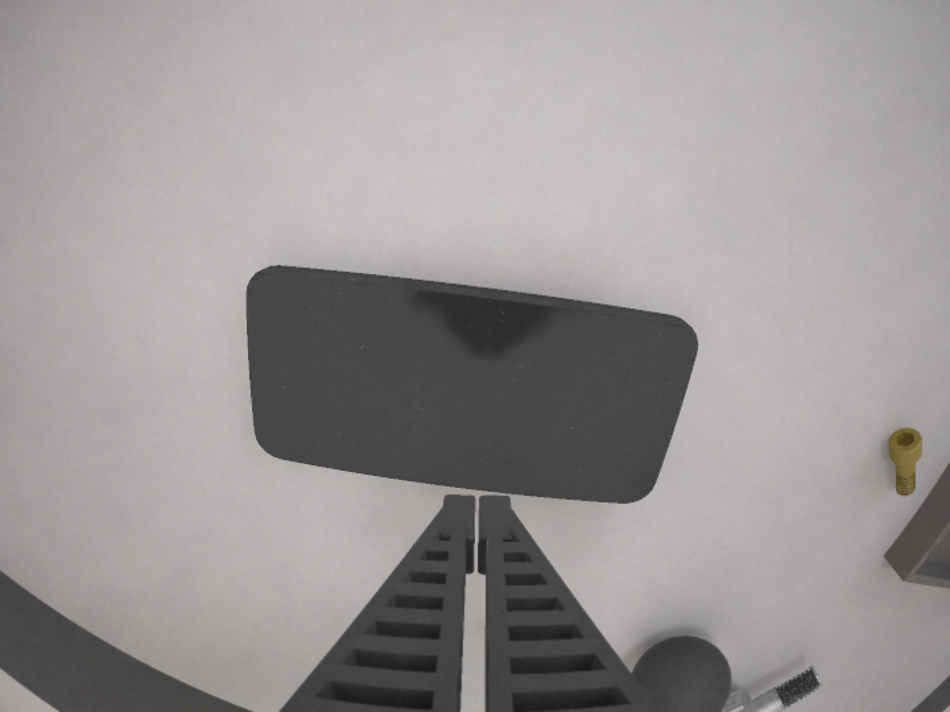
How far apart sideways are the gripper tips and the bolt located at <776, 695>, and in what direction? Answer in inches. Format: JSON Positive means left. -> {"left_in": -7.8}
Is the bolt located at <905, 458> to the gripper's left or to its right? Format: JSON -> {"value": "right"}
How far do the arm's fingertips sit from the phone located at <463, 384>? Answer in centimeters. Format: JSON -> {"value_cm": 6.1}
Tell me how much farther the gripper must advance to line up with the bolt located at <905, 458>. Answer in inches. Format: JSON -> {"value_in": 1.8}
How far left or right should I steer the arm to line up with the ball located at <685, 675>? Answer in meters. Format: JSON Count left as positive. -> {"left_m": -0.101}
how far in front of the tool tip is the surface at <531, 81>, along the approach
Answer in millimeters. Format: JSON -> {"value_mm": 68}
